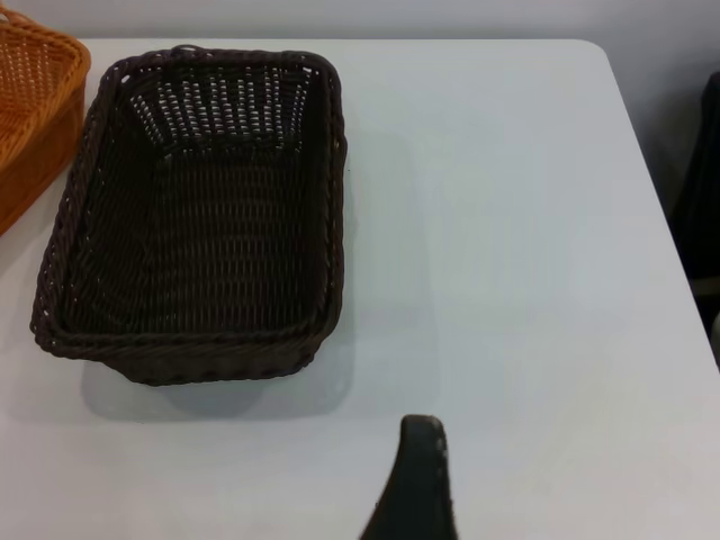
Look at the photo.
The estimated width of the brown basket at column 191, row 269 is 8 inches.
The z-distance from the camera to the brown basket at column 191, row 269 is 22 inches.
